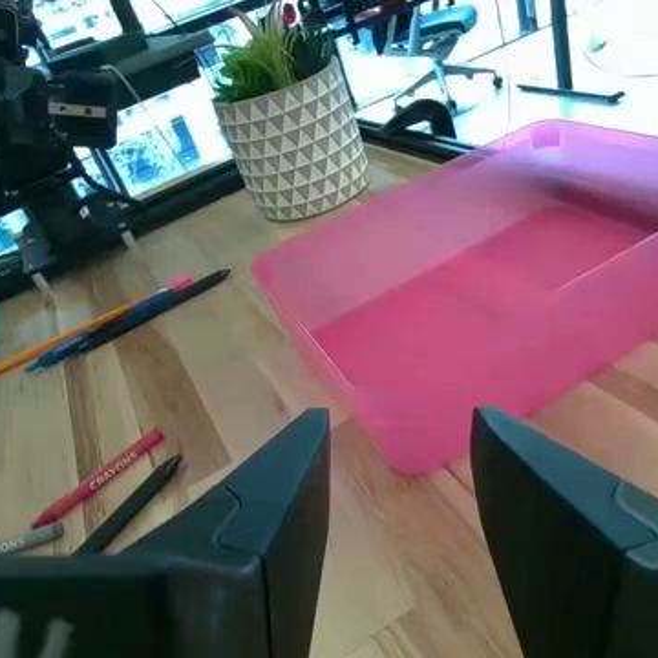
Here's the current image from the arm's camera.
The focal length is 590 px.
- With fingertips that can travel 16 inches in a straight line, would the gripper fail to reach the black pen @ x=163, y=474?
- No.
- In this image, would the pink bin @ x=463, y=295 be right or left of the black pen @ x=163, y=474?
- Right.
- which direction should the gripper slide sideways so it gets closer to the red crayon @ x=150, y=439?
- Left.
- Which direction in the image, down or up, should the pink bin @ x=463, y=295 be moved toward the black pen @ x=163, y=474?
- Down.
